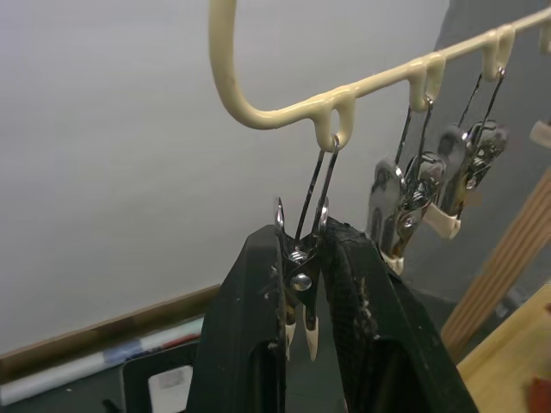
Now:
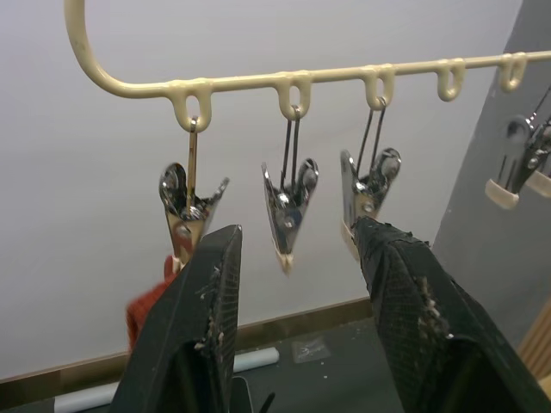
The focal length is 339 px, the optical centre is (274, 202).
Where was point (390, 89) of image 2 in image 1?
moved
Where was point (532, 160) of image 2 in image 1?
moved
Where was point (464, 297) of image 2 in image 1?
on the gripper
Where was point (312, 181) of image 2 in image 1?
moved
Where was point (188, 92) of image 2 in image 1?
moved
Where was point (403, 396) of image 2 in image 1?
on the gripper
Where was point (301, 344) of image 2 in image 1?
hidden
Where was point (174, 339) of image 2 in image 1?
on the gripper
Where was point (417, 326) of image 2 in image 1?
on the gripper
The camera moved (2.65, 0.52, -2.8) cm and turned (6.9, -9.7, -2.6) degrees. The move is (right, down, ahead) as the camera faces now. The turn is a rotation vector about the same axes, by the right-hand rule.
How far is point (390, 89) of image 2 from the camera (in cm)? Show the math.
In image 1: it moved, so can't triangulate
Depth by eye: about 18.9 cm
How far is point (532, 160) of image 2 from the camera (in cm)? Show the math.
In image 1: it moved, so can't triangulate
Depth by eye: about 23.1 cm
